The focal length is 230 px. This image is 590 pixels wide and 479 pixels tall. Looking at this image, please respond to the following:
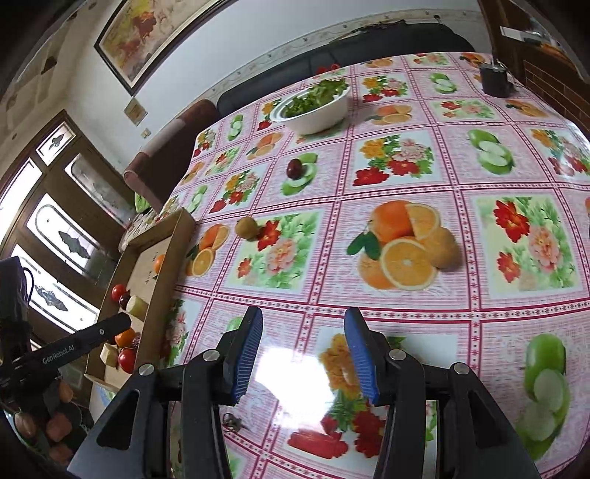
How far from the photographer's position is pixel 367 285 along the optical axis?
16.6 centimetres

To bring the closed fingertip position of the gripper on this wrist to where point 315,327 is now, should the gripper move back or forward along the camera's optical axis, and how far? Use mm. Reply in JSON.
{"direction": "forward", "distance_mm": 36}

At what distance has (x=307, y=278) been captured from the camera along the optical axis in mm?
195

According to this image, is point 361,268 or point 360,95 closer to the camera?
point 361,268

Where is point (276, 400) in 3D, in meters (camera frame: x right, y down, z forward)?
(-0.018, 0.108, 0.141)

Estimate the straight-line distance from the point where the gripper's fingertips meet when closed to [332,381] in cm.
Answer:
5.4

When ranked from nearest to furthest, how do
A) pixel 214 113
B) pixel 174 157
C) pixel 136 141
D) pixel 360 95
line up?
pixel 360 95 < pixel 174 157 < pixel 214 113 < pixel 136 141

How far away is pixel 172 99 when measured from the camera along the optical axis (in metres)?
1.554

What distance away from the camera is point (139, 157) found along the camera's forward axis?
1.090 metres

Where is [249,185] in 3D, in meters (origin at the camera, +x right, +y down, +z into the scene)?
(-0.080, -0.107, 0.339)

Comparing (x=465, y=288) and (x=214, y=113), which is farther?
(x=214, y=113)

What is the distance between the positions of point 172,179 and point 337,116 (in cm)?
141.6

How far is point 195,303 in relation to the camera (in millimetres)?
245

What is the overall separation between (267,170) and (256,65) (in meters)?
1.623

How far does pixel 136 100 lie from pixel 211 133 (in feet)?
7.209

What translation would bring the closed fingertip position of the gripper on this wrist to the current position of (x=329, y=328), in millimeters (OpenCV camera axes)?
(20, 18, 31)

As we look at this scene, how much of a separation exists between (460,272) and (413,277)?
37 mm

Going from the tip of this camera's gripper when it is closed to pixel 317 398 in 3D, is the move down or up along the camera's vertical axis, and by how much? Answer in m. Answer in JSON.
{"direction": "down", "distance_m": 0.061}

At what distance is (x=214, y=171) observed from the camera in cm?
45.9

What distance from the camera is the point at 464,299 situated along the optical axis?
4.85 inches

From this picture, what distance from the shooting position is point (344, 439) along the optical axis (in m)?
0.105

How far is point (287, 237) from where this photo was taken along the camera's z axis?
0.236m

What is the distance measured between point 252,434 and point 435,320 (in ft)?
0.510

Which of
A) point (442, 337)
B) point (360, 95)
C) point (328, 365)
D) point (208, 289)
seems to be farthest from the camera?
point (360, 95)

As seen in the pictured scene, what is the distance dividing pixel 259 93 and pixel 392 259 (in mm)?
1616

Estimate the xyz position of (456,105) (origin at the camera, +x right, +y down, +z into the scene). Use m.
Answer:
(0.245, -0.233, 0.237)
